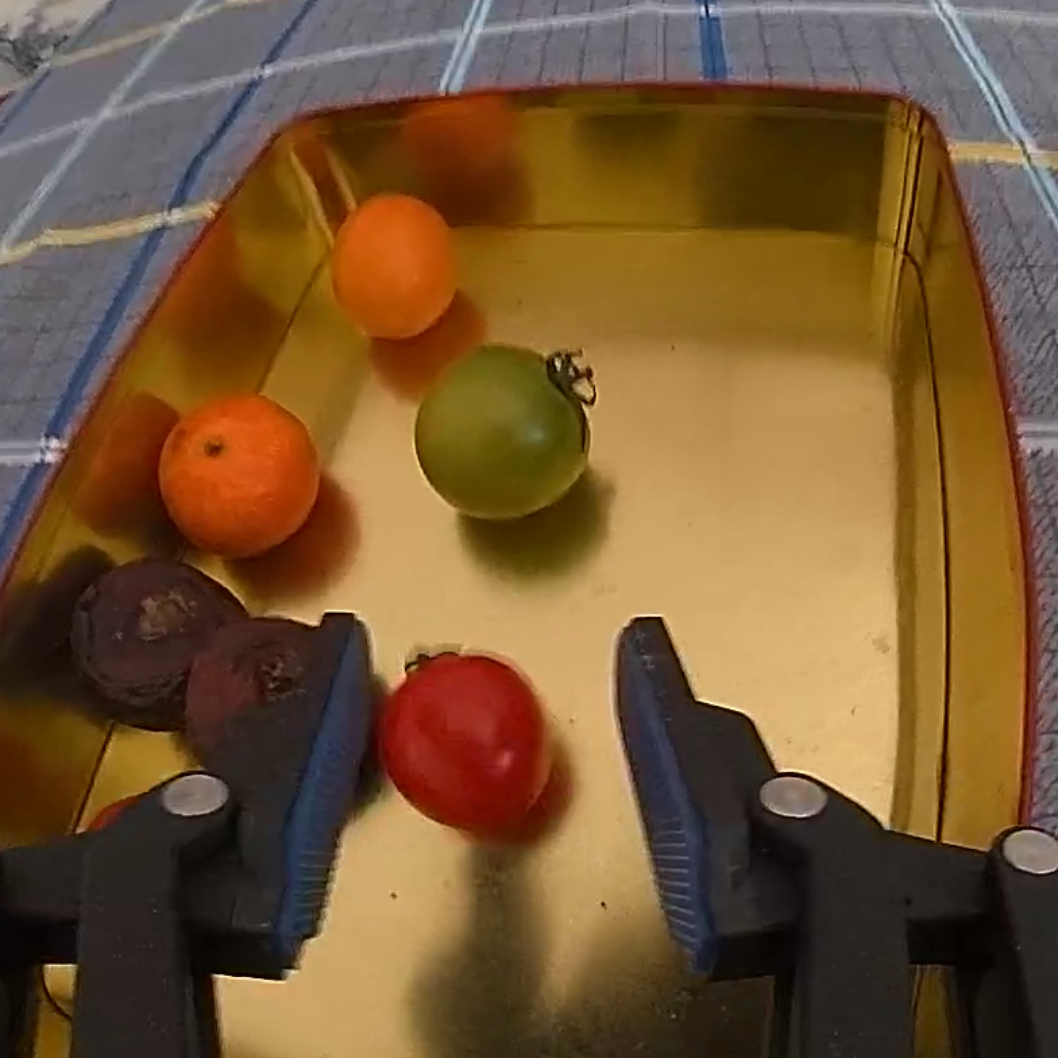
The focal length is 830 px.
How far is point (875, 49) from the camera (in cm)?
26.9
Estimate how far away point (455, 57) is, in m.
0.32
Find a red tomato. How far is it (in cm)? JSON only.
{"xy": [464, 740], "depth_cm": 12.5}
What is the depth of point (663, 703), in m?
0.09
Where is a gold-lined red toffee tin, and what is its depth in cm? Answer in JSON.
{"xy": [957, 373], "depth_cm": 14.7}
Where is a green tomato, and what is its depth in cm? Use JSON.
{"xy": [501, 429], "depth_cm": 16.3}
